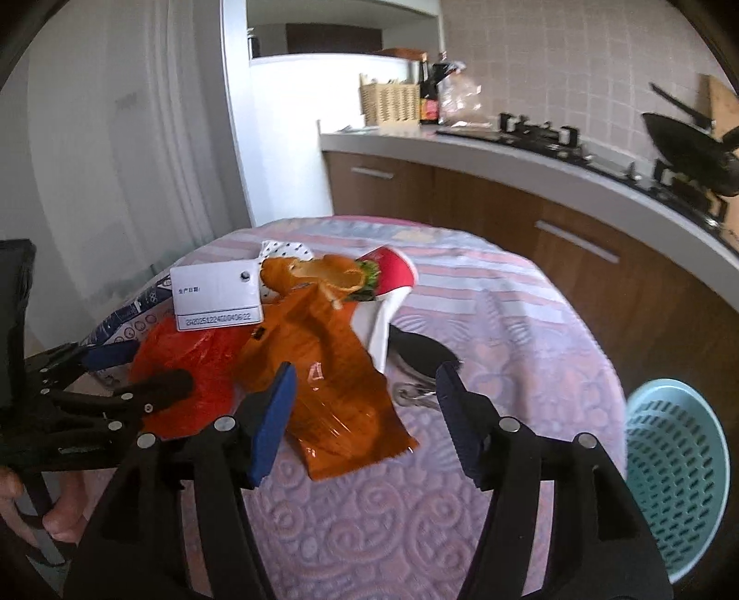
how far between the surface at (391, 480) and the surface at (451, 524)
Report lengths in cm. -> 4.8
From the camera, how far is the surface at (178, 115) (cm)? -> 64.7
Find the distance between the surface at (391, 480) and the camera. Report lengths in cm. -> 15.1
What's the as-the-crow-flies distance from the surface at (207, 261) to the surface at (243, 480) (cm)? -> 36.5
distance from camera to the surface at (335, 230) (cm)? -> 39.0
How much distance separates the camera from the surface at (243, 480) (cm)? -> 6.3
